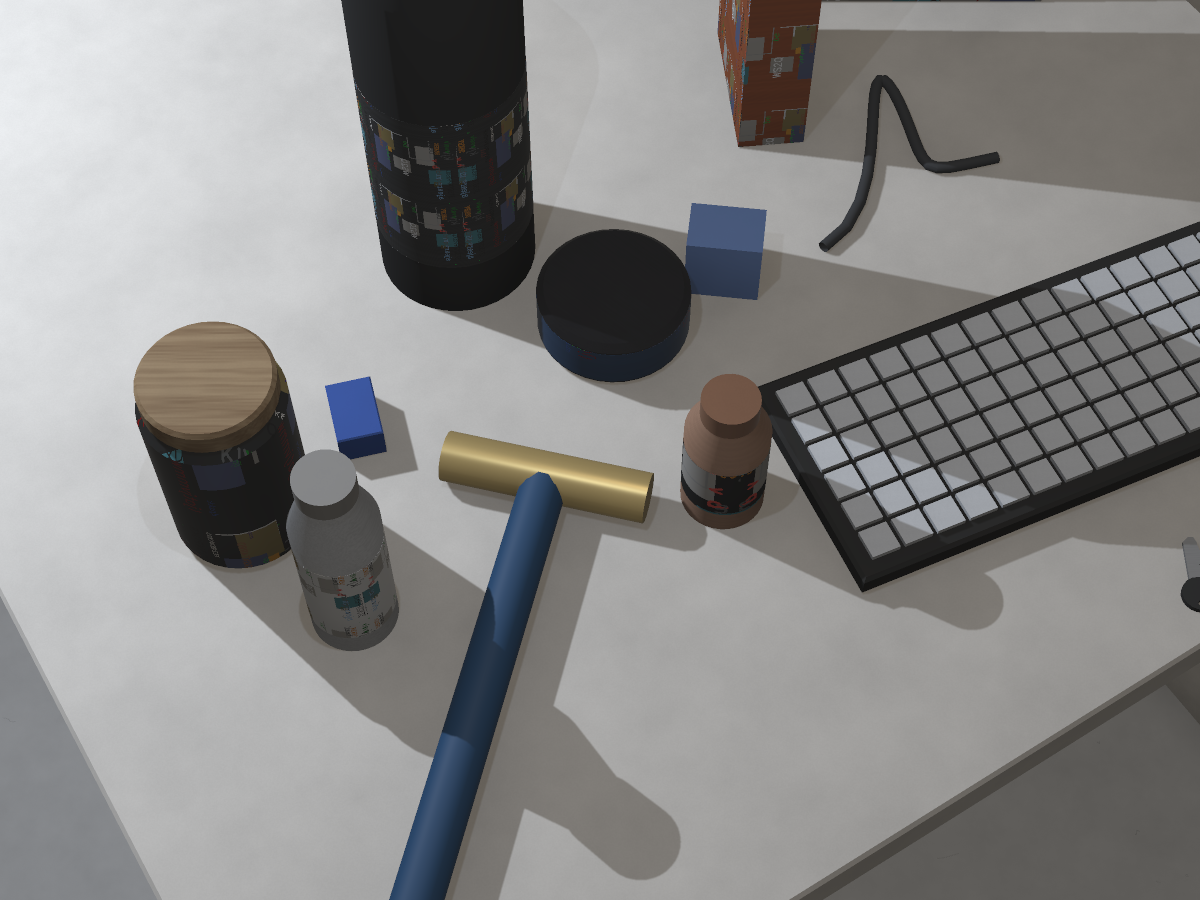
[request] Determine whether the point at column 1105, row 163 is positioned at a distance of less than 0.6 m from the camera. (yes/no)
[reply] No
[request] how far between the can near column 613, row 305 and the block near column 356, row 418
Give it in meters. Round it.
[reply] 0.15 m
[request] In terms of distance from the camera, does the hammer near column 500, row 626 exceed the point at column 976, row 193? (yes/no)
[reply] No
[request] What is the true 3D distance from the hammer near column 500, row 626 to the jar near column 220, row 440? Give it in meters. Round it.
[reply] 0.17 m
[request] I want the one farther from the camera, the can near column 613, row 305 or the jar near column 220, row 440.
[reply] The can
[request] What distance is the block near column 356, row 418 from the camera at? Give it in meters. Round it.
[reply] 1.03 m
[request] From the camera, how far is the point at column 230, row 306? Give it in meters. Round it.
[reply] 1.10 m
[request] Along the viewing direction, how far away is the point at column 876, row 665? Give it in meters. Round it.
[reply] 0.98 m
